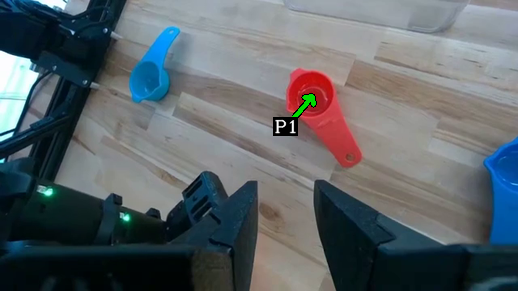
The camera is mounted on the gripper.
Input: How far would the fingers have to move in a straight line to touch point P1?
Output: Approximately 0.261 meters
